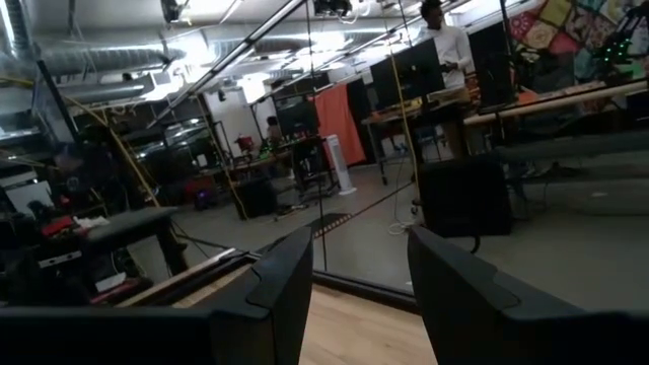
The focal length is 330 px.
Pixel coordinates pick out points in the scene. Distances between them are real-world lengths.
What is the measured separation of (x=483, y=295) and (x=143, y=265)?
3985mm

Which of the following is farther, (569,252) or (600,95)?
(600,95)

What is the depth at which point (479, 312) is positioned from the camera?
0.212 ft

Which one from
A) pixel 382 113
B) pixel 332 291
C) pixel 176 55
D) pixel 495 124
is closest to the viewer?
pixel 332 291

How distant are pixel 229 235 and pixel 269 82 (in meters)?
2.671

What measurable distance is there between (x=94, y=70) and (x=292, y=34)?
8.869ft

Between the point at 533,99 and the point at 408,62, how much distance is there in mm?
969

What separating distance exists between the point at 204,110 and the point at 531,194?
459.7 centimetres

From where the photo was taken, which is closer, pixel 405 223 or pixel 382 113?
pixel 405 223

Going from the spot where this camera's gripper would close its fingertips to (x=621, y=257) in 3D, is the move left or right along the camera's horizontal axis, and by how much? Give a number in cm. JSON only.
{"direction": "right", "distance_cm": 148.8}

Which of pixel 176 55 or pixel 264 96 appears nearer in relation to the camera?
pixel 176 55

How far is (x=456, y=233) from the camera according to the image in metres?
2.357

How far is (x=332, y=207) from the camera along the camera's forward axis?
406.9 centimetres

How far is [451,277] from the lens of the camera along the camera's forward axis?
0.076 m

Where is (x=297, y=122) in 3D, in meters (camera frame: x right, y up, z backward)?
(-0.439, 0.886, -4.796)

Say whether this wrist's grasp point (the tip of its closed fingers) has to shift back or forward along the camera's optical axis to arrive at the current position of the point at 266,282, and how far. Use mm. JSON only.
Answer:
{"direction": "back", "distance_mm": 41}

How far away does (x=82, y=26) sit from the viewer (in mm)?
3720

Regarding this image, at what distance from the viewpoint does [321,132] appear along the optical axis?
4.939m

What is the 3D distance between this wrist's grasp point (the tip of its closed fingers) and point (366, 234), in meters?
2.954

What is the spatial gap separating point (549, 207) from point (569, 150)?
1.674 ft

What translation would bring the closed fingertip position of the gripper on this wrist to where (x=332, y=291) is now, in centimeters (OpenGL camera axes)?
(-0.4, -16.6, -45.7)

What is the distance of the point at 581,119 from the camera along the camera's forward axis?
2214mm

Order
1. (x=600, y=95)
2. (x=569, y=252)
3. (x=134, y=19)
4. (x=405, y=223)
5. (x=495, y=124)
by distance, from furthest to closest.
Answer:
(x=134, y=19), (x=405, y=223), (x=495, y=124), (x=600, y=95), (x=569, y=252)

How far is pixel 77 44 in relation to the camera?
3736 millimetres

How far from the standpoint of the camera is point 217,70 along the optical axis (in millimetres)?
5028

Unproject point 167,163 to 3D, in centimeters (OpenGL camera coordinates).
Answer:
(-247.2, 30.3, -508.7)

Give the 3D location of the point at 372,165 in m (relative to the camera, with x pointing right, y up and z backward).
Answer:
(0.746, 0.295, -5.547)
